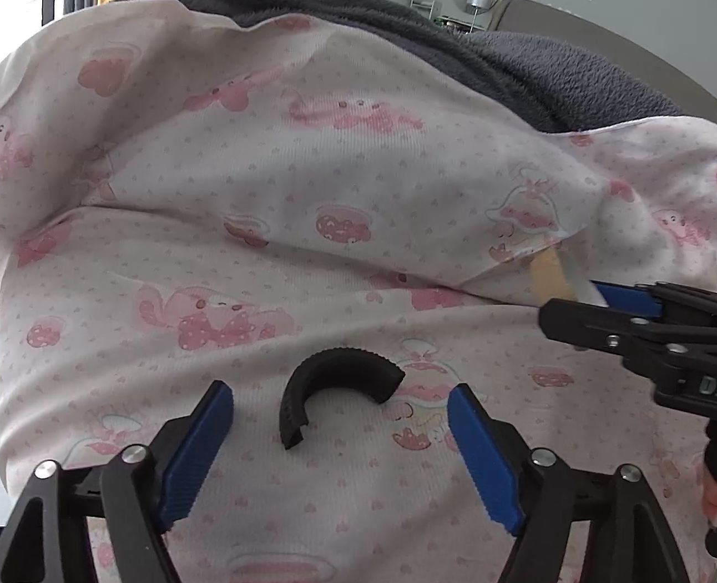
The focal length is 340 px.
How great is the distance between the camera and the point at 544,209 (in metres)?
0.173

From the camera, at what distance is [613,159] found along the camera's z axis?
210mm

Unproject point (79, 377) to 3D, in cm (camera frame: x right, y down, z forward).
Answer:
(-11.5, 3.6, 10.3)

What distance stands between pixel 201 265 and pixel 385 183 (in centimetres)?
10.6

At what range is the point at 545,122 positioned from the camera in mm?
253

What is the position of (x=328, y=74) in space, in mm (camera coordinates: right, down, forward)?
(-17, -135, 181)

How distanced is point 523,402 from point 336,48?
0.233m

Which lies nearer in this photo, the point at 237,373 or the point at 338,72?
the point at 237,373

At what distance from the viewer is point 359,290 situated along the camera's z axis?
0.182m

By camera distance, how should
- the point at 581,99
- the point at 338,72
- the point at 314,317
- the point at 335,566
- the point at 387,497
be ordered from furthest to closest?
the point at 581,99 > the point at 338,72 > the point at 314,317 > the point at 387,497 > the point at 335,566

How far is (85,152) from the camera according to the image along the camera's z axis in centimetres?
14.7

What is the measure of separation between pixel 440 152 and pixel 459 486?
0.156m

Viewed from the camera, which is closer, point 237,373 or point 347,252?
point 237,373

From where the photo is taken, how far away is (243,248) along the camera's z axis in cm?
19.0

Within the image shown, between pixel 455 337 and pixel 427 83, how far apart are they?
6.96 inches

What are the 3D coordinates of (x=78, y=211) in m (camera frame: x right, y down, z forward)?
(-0.186, -0.055, 0.167)

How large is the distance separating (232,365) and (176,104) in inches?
6.08

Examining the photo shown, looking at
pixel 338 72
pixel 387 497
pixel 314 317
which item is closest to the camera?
pixel 387 497

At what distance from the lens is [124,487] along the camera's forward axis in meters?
0.053

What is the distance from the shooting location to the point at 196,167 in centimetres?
16.2

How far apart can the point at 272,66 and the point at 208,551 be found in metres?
0.234

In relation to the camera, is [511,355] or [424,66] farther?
[424,66]

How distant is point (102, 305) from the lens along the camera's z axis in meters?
0.133
